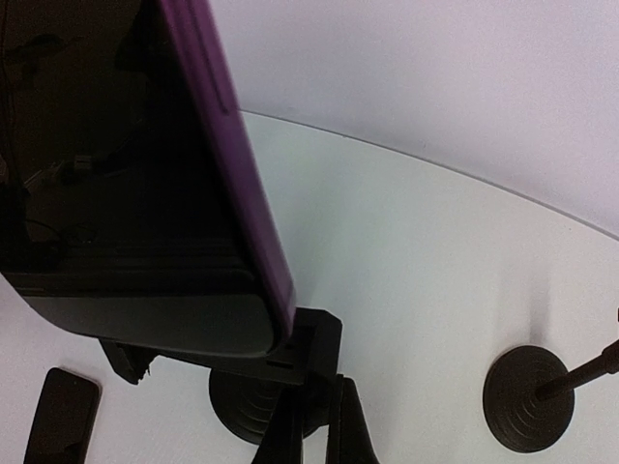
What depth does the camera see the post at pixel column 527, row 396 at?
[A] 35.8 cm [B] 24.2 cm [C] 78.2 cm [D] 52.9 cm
[B] 24.2 cm
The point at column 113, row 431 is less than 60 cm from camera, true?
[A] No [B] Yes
[B] Yes
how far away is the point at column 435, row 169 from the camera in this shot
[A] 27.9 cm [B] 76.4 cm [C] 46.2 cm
[C] 46.2 cm
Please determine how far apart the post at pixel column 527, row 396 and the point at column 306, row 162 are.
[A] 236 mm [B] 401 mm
[B] 401 mm
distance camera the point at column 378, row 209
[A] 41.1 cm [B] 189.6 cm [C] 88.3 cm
[A] 41.1 cm
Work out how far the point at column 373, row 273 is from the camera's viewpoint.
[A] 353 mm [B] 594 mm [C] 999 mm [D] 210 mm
[A] 353 mm
